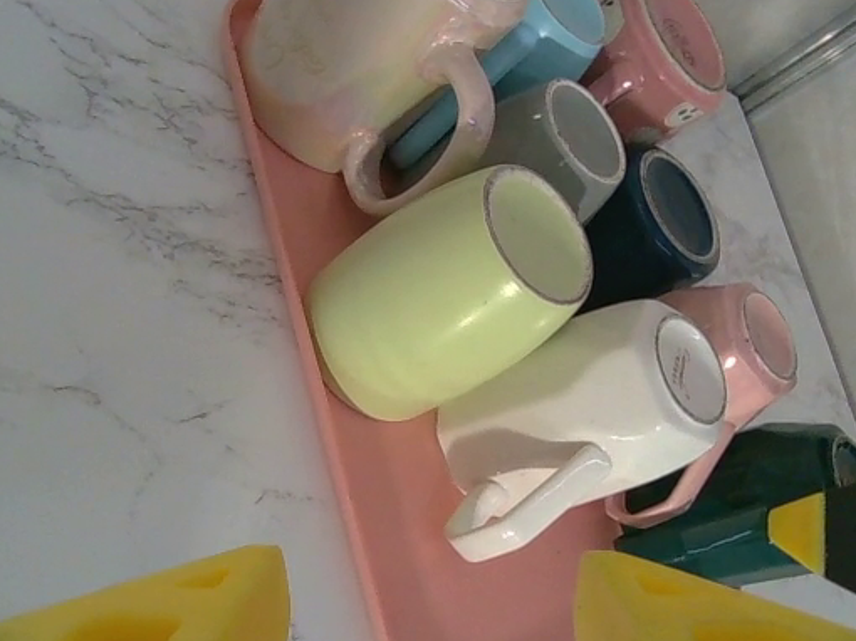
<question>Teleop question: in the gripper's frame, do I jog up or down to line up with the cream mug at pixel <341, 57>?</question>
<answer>Up.</answer>
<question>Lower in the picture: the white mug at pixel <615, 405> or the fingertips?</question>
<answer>The fingertips.</answer>
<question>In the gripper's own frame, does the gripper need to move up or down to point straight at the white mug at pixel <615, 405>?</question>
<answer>Down.</answer>
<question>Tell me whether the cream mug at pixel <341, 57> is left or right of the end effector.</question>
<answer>Left.</answer>
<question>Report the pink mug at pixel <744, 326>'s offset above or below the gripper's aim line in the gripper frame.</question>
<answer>Down by 0.053m.</answer>
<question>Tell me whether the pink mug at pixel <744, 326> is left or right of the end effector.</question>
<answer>Right.</answer>
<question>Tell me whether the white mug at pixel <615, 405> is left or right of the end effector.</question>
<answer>Right.</answer>
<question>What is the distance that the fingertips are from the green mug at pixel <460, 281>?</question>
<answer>0.147m.</answer>
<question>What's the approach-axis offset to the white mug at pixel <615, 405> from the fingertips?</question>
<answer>0.136m.</answer>
